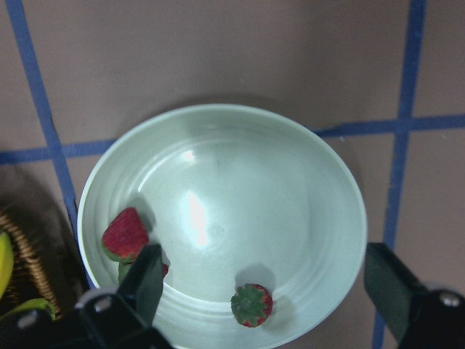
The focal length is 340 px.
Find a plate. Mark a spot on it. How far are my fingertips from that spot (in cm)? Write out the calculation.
Where the fingertips would meet: pixel (262, 255), depth ≈ 15.9 cm
Plate: pixel (239, 190), depth ≈ 23.8 cm
Forward = object depth - fingertip depth = 23.8 - 15.9 = 7.9 cm
Right of the fingertips ≈ -1.1 cm
Down from the fingertips ≈ -2.7 cm
Total distance = √(forward² + right² + down²) = √(7.9² + (-1.1)² + (-2.7)²) = 8.4 cm
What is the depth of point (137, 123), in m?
0.23
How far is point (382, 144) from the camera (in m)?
0.23
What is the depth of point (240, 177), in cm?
23.5
